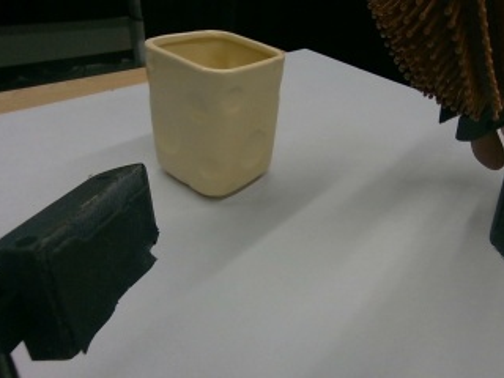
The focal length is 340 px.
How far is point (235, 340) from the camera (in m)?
0.193
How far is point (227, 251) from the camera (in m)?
0.245
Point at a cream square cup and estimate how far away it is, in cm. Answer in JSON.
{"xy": [214, 71], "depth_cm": 21.5}
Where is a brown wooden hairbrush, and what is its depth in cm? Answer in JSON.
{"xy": [455, 40], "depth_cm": 17.0}
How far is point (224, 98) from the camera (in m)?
0.227
